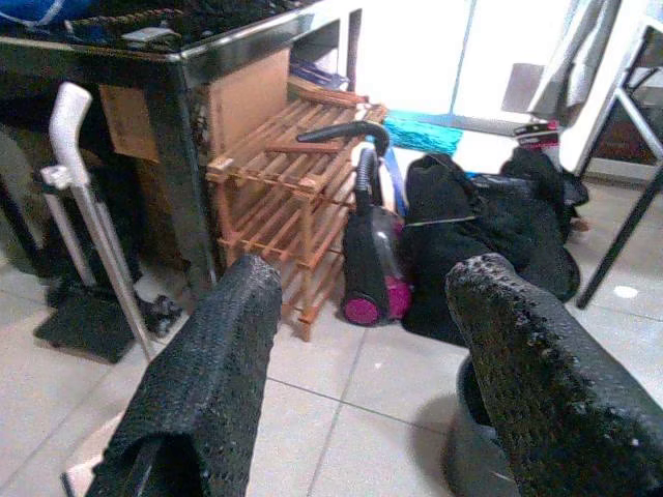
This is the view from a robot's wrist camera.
Would you say the spot at pixel column 34, row 480 sits under 34 cm away from the camera? No
What depth would a depth sensor at the camera report for the spot at pixel column 295, row 163? Roughly is fine. 88 cm
what is distance of the spot at pixel column 489, row 209 to the camera
Roughly is fine. 104 cm
How far does the spot at pixel column 408, row 290 lie from the point of view of this shot? Roughly is fine. 102 cm
If you stretched a string from the spot at pixel column 489, row 209 straight to the spot at pixel column 357, row 218, how long would it be? Roughly is fine. 34 cm
depth from camera for the spot at pixel column 284, row 230
Roughly is fine. 98 cm
